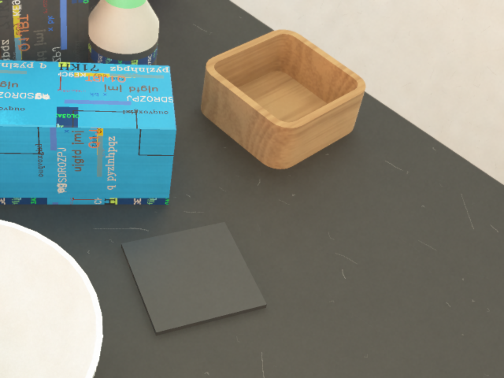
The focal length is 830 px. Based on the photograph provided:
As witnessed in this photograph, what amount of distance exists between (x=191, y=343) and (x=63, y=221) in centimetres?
12.7

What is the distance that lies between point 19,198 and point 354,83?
27.0 cm

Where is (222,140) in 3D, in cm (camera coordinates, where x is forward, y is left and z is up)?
(63.7, 2.3, 3.7)

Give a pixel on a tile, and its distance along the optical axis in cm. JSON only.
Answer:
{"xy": [191, 277], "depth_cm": 53.4}

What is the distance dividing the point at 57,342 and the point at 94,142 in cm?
13.3

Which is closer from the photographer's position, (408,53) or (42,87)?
(42,87)

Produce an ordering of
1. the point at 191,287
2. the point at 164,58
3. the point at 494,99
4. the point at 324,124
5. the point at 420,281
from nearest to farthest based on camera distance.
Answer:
the point at 191,287, the point at 420,281, the point at 324,124, the point at 164,58, the point at 494,99

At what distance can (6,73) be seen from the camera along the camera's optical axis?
1.790 ft

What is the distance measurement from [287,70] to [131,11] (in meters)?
0.17

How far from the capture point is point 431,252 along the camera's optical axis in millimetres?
585

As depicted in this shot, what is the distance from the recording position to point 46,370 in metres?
0.46

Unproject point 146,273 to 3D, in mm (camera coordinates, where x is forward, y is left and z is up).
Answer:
(531, 68, -54)

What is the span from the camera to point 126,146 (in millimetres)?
536

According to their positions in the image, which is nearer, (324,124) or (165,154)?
(165,154)

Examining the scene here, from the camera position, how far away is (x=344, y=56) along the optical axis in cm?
104.0

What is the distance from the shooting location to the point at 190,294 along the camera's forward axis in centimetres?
52.4

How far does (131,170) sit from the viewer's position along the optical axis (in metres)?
0.55

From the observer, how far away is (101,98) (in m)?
0.54
